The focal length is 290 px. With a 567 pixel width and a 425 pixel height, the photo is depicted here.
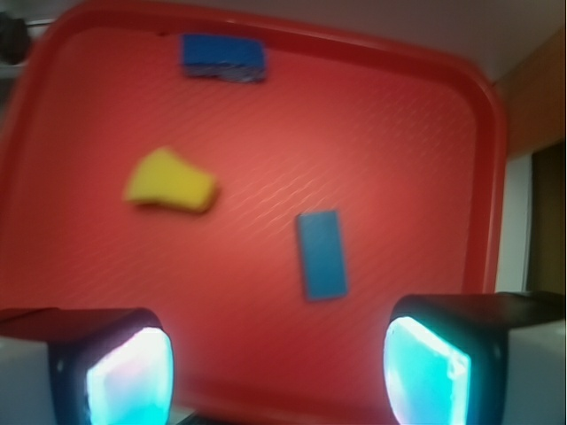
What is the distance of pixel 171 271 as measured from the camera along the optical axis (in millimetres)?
219

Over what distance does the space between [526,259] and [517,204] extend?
0.045 meters

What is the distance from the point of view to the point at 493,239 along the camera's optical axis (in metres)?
0.210

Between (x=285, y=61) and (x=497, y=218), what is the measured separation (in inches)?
8.25

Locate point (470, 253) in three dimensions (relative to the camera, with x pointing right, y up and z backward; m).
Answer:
(0.156, -0.029, -0.219)

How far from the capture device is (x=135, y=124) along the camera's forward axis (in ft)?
0.766

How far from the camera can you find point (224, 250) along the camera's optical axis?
0.726 feet

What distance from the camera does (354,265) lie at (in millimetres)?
220

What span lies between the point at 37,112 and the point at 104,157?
0.262 ft

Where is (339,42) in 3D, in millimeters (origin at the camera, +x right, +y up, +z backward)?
(57, 142, -231)

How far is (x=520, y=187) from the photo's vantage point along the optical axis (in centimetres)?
22.6

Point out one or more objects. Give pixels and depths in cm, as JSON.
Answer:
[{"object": "blue block", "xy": [322, 254], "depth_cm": 21.1}]

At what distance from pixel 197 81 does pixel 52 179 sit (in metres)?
0.143

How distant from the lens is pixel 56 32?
23.8 centimetres

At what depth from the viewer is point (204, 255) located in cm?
22.1
